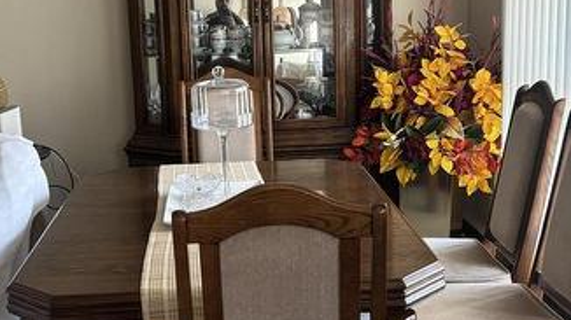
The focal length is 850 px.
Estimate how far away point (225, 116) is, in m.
2.638
